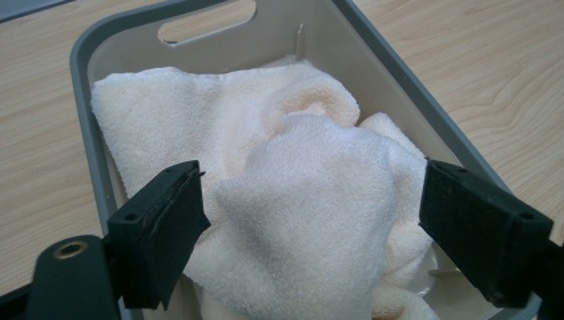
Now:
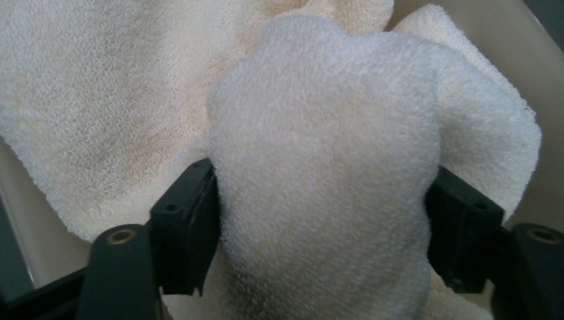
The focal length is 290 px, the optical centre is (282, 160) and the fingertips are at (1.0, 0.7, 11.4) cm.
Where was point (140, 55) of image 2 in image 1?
[201, 129]
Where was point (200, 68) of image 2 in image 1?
[238, 139]
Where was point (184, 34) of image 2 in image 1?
[229, 120]
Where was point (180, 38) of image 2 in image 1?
[226, 122]
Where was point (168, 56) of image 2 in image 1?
[217, 132]
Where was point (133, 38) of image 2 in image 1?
[199, 118]
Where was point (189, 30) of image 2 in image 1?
[232, 118]
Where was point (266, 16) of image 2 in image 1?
[282, 113]
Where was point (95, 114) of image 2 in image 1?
[173, 157]
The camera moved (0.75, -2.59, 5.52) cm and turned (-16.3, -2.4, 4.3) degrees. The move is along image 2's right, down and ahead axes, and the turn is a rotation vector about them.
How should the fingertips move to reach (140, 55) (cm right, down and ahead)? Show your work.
Match in image 1: (201, 129)
Lens distortion: small
With the camera's turn undone = (201, 129) rotated by (16.3, 2.4, -4.3) degrees = (203, 48)
Parallax in x = 203 − 140 = 63 px
Pixels from centre = 203 − 282 = -79 px
Depth = (focal length × move right − pixels from centre × move ahead) / parallax = (290 × 0.75 − (-79) × 5.52) / 63 = (217.5 − (-436.08)) / 63 = 653.58 / 63 = 10.4 cm
Right of the camera = (x − centre x) × depth / focal length = (140 − 282) × 10.4 / 290 = -5.1 cm
Down from the camera = (y − centre y) × depth / focal length = (55 − 160) × 10.4 / 290 = -3.8 cm
From the fingertips = (right, down, depth) − fingertips = (-5.1, -3.8, 10.4) − (1.0, 0.7, 11.4) = (-6.1, -4.5, -1.0) cm
Between the fingers? no
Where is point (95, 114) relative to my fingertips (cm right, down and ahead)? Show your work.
Match in image 1: (173, 157)
Lens distortion: small
With the camera's turn undone = (173, 157) rotated by (16.3, 2.4, -4.3) degrees = (180, 81)
Parallax in x = 180 − 95 = 85 px
Pixels from centre = 180 − 282 = -102 px
Depth = (focal length × move right − pixels from centre × move ahead) / parallax = (290 × 0.75 − (-102) × 5.52) / 85 = (217.5 − (-563.04)) / 85 = 780.54 / 85 = 9.2 cm
Right of the camera = (x − centre x) × depth / focal length = (95 − 282) × 9.2 / 290 = -5.9 cm
Down from the camera = (y − centre y) × depth / focal length = (114 − 160) × 9.2 / 290 = -1.5 cm
From the fingertips = (right, down, depth) − fingertips = (-5.9, -1.5, 9.2) − (1.0, 0.7, 11.4) = (-6.9, -2.2, -2.2) cm
Between the fingers? no
